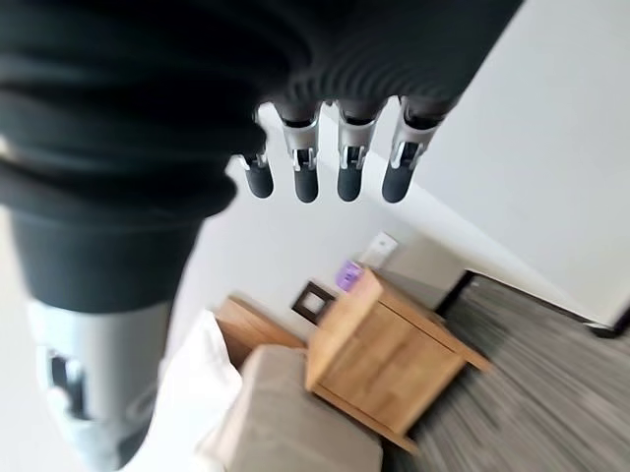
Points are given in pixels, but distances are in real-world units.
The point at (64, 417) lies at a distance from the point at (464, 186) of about 624 mm.
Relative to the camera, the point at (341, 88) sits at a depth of 71 mm.
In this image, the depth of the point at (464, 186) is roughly 563 mm.
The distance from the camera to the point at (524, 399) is 724 mm.
